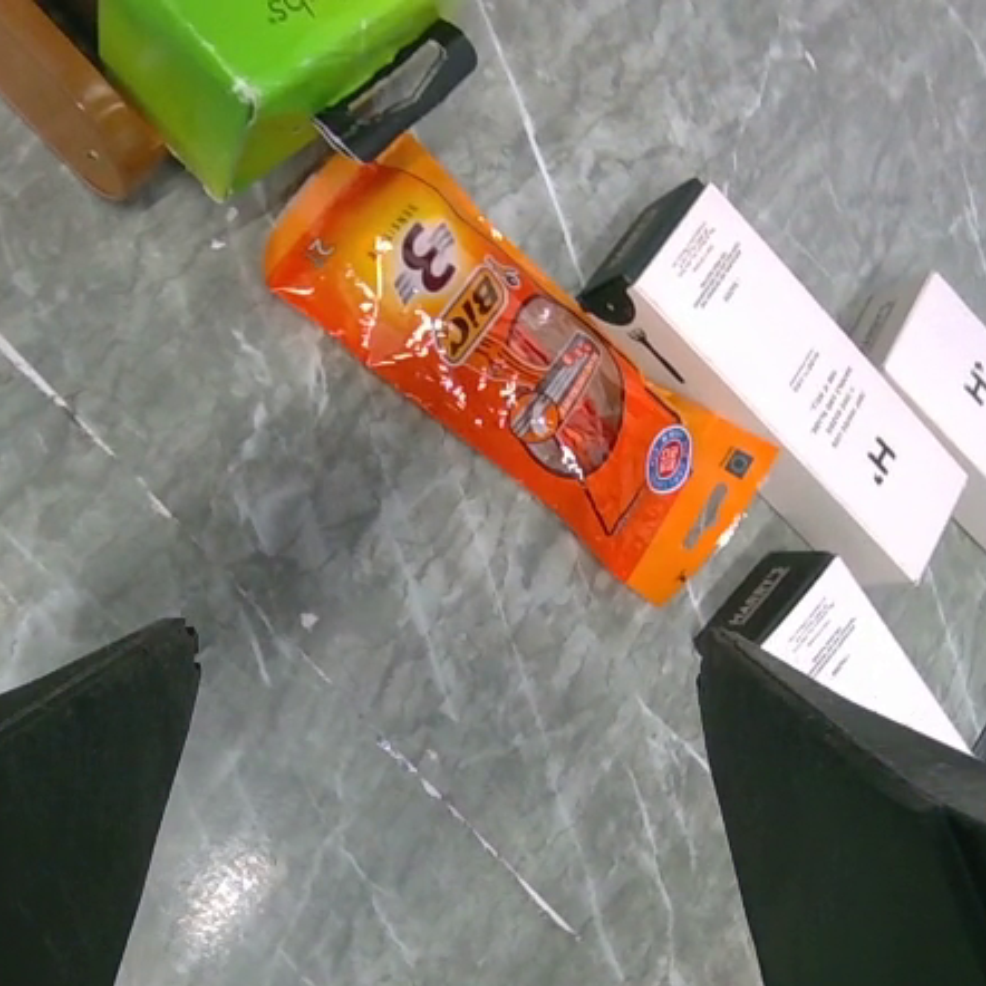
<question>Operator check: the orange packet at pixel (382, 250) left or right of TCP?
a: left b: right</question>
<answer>a</answer>
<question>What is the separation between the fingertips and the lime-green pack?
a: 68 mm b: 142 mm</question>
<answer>b</answer>
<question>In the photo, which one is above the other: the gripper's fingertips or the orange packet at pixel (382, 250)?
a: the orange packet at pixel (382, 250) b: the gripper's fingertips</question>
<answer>a</answer>
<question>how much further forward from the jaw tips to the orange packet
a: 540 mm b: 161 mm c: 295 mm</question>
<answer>b</answer>
